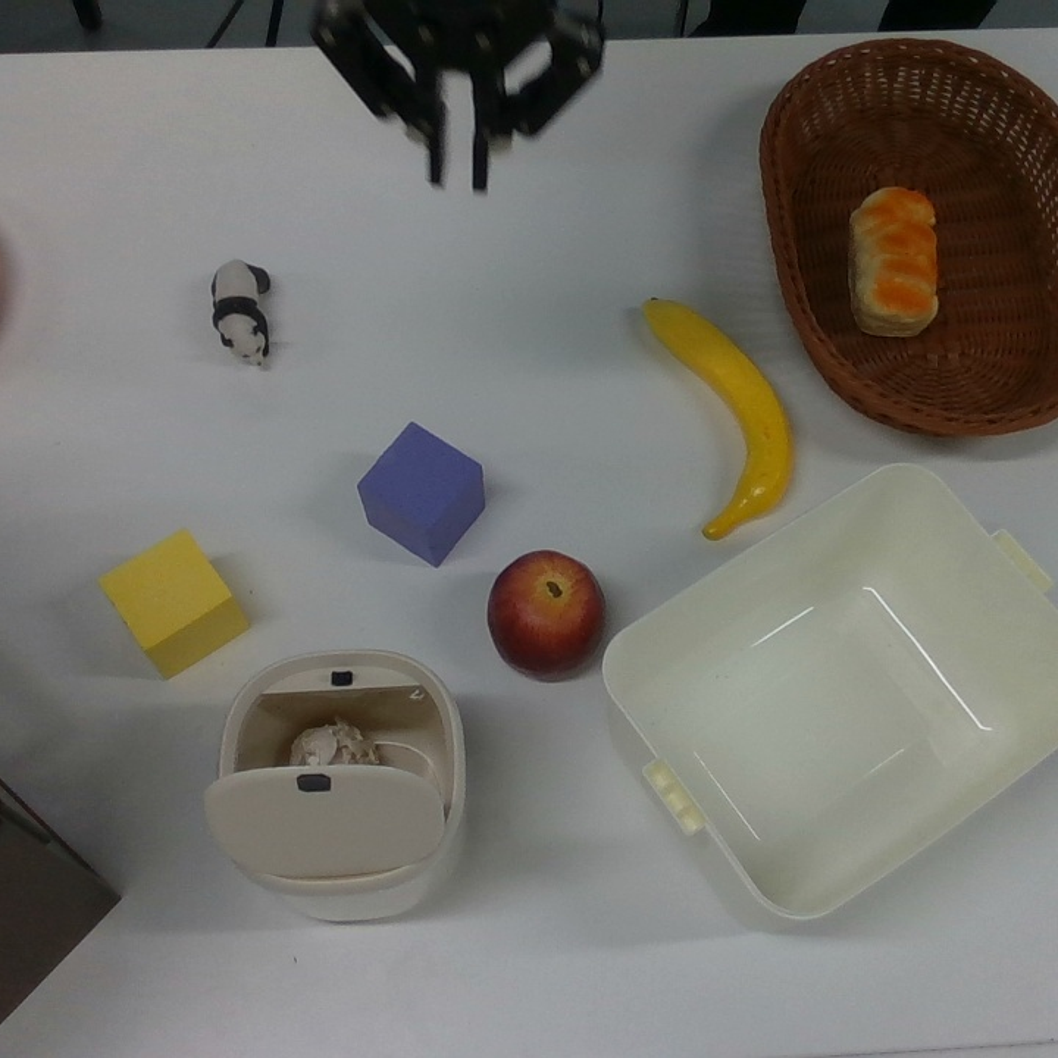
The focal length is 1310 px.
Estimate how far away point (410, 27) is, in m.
0.565
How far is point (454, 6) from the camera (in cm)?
53.1
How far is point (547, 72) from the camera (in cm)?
59.9
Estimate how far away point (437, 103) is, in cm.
63.1
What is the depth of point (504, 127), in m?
0.625
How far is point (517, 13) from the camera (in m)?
0.562
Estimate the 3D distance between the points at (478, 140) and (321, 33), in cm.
8.9
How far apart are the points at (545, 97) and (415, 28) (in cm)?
6.8
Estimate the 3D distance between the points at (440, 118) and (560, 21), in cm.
8.7
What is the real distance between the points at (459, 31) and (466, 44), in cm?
0.8
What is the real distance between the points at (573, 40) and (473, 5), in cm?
6.3
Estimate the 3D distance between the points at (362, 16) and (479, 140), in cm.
8.0
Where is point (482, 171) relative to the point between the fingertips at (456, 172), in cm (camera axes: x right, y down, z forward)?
1.4, 0.3, -1.3
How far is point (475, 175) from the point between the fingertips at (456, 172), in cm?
2.0
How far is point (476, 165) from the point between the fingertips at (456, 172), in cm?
2.5
